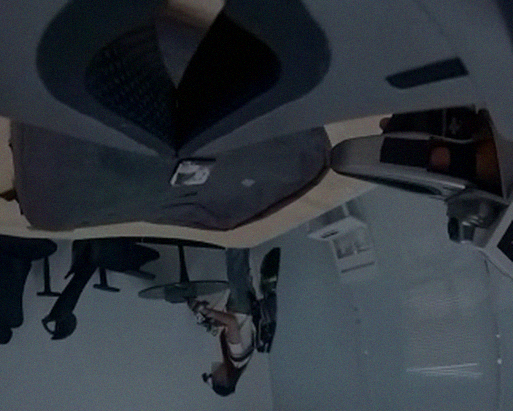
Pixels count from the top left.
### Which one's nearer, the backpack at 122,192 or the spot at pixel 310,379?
The backpack at 122,192.

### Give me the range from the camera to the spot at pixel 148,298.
Roughly 6.1 feet.

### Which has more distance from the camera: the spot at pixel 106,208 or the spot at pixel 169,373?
the spot at pixel 169,373

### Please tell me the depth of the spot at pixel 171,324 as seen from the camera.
6.2 feet or so.

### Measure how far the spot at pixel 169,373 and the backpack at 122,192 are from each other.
7.0 feet or so.

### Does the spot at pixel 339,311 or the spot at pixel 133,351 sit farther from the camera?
That would be the spot at pixel 339,311.

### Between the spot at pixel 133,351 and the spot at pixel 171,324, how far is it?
They're about 1.4 feet apart.

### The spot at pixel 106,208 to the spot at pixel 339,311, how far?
Around 7.3 feet.

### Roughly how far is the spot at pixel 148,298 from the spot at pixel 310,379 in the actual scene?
5.8 feet

